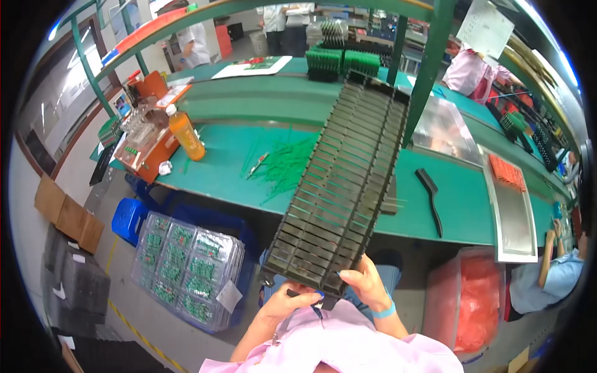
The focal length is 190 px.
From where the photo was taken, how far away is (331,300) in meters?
0.278

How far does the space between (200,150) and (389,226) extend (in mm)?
620

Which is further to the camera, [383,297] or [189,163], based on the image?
[189,163]

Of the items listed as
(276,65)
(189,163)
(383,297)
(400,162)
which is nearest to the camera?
(383,297)

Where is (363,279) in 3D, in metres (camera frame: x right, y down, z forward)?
(0.093, 0.138, 0.252)

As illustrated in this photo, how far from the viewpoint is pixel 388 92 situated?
35.0 centimetres

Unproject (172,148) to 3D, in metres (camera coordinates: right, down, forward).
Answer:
(-0.495, -0.149, 0.600)

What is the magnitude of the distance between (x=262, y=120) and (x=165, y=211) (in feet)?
2.776

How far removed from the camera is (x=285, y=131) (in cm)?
63.6

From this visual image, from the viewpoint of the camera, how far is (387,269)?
2.002 ft

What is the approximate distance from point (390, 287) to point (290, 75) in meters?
1.062

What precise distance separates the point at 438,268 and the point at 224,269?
1.082 metres

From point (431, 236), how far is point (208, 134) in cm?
81.6

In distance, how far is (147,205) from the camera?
1020mm

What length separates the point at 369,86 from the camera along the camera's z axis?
350mm

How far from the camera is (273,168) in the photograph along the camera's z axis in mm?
549

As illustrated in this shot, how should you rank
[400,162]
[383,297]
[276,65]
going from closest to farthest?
[383,297]
[400,162]
[276,65]

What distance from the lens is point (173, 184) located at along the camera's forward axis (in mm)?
553

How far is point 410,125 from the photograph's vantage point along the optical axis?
488 millimetres

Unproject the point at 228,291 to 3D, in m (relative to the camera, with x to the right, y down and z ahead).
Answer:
(-0.280, 0.400, 0.617)

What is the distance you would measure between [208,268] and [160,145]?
0.501m

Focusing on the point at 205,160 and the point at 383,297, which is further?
the point at 205,160
